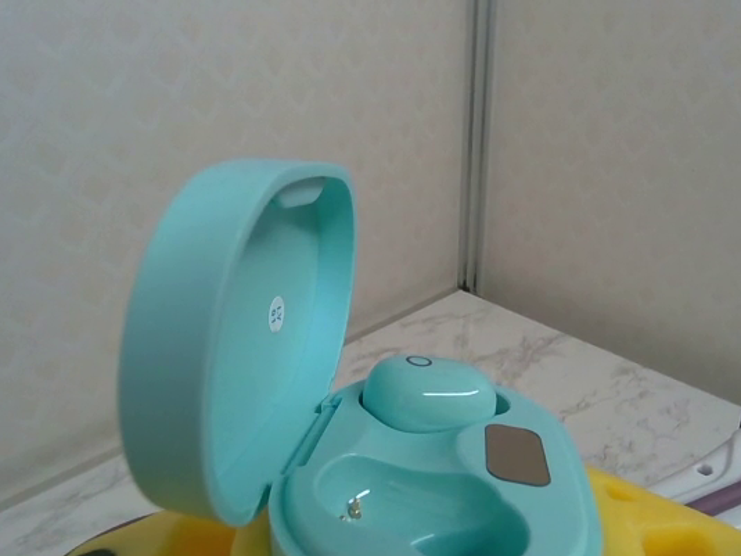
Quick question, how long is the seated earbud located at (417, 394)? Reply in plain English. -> Along its longest axis, the seated earbud located at (417, 394) measures 0.021 meters.
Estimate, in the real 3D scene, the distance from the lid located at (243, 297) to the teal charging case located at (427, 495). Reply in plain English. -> The actual distance between the lid located at (243, 297) and the teal charging case located at (427, 495) is close to 0.034 meters.
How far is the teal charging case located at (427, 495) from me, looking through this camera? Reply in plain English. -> The camera is separated from the teal charging case located at (427, 495) by 0.068 meters.
